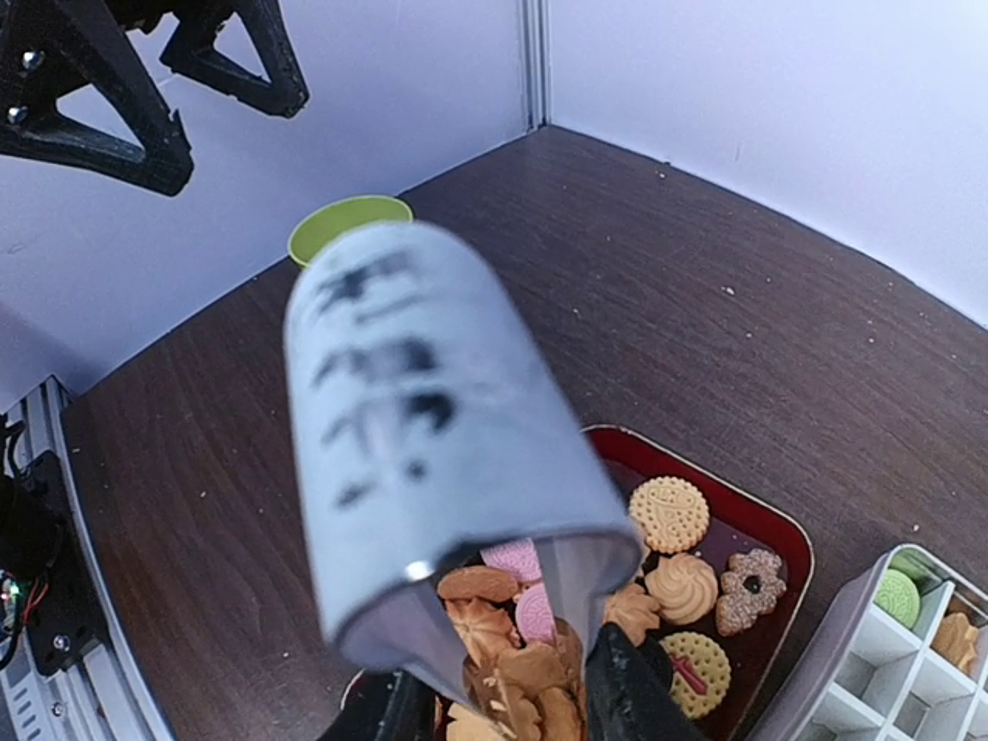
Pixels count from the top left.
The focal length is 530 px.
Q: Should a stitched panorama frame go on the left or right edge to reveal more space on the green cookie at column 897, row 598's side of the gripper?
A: right
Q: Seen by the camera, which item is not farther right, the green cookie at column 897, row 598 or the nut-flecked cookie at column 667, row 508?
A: the nut-flecked cookie
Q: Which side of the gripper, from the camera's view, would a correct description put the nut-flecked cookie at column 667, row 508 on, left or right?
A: right
